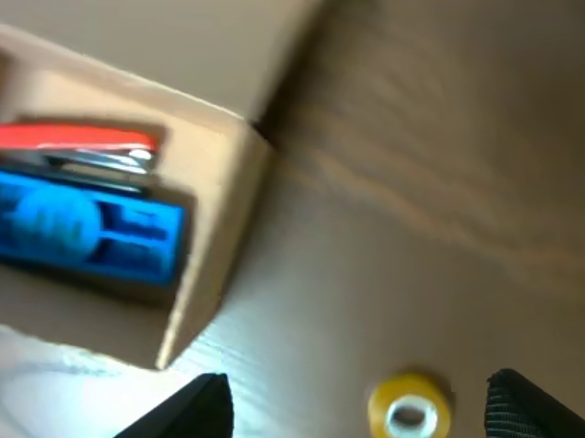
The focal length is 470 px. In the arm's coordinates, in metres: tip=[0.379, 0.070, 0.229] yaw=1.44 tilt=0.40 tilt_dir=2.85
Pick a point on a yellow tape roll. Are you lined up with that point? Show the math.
Yellow tape roll: at (408, 402)
Where the gripper would land: (333, 272)
Error right in the picture ≈ 0.055 m
Error up in the picture ≈ -0.093 m
Picture right, in the arm's axes = (cos(yaw), sin(yaw)) = (cos(1.44), sin(1.44)) = (0.130, 0.991)
Picture up, in the arm's axes = (-sin(yaw), cos(yaw)) = (-0.991, 0.130)
Move = error right · picture right + error up · picture up = 0.055 · (0.130, 0.991) + (-0.093) · (-0.991, 0.130) = (0.099, 0.042) m
Target = tip + move = (0.379, 0.070) + (0.099, 0.042) = (0.478, 0.112) m
Distance to move = √(0.099² + 0.042²) = 0.108 m
Lined up (within 0.02 m)? 0.108 ≥ 0.02, so no
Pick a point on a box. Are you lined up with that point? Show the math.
Box: at (140, 50)
Where the gripper would land: (333, 272)
Error right in the picture ≈ -0.101 m
Error up in the picture ≈ 0.123 m
Picture right, in the arm's axes = (cos(yaw), sin(yaw)) = (cos(1.44), sin(1.44)) = (0.130, 0.991)
Picture up, in the arm's axes = (-sin(yaw), cos(yaw)) = (-0.991, 0.130)
Move = error right · picture right + error up · picture up = -0.101 · (0.130, 0.991) + 0.123 · (-0.991, 0.130) = (-0.135, -0.084) m
Target = tip + move = (0.379, 0.070) + (-0.135, -0.084) = (0.244, -0.014) m
Distance to move = √((-0.135)² + (-0.084)²) = 0.159 m
Lined up (within 0.02 m)? 0.159 ≥ 0.02, so no
